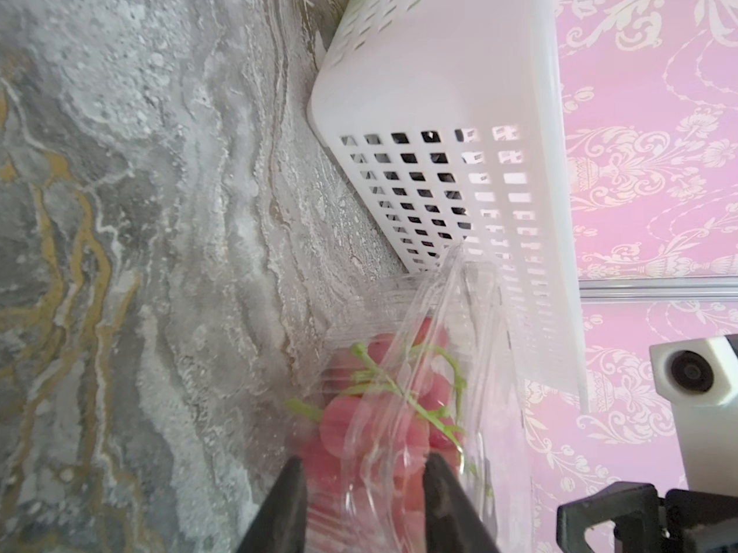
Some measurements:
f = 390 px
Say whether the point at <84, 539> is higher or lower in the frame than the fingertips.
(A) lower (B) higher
A
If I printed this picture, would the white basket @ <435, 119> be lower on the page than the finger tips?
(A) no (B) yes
A
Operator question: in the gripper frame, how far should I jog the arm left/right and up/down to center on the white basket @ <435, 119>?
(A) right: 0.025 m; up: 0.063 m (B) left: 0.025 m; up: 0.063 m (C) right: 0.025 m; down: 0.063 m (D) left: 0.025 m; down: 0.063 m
A
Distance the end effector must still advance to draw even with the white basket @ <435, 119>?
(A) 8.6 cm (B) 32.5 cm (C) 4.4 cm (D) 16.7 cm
A
